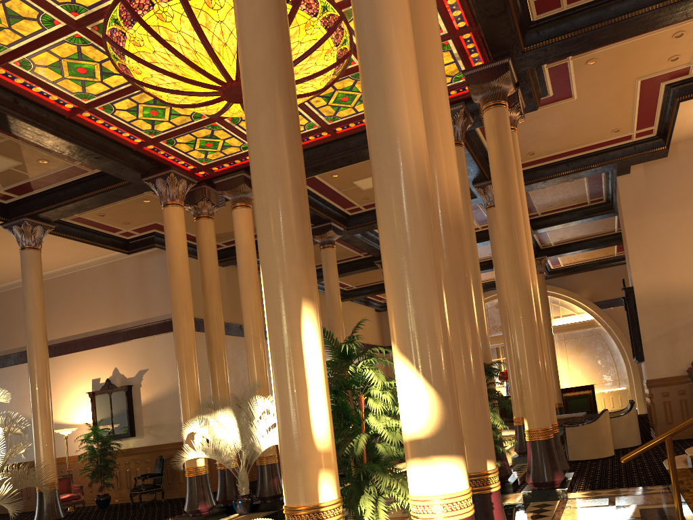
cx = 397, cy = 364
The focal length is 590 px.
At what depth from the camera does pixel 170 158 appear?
10092mm

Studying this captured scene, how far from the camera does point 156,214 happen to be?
12.6 m

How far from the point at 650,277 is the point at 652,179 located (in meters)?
2.15

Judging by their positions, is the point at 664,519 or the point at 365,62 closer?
the point at 365,62

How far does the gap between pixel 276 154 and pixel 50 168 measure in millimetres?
8302

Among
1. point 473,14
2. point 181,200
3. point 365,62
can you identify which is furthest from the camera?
point 181,200

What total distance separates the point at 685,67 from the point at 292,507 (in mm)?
9601

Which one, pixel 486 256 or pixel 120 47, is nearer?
pixel 120 47

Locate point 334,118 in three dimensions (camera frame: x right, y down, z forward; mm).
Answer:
(-990, -3962, 9453)

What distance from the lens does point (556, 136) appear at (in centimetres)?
1129

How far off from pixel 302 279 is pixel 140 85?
5688 mm

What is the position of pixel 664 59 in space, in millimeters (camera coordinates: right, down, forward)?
(4110, -4689, 9052)

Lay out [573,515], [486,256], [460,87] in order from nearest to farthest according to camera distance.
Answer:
1. [573,515]
2. [460,87]
3. [486,256]

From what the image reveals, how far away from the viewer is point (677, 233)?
12622 millimetres

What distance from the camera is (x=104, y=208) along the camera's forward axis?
464 inches

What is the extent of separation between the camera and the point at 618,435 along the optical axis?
475 inches

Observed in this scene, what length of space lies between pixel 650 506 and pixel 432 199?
15.5 feet

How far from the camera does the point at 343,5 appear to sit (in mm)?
6838

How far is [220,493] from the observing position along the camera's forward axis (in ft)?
33.9

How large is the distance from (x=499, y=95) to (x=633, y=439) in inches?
296

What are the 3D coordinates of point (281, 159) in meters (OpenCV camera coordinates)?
(-0.71, -1.28, 3.68)

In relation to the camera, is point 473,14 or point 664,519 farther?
point 473,14

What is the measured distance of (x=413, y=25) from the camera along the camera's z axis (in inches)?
167
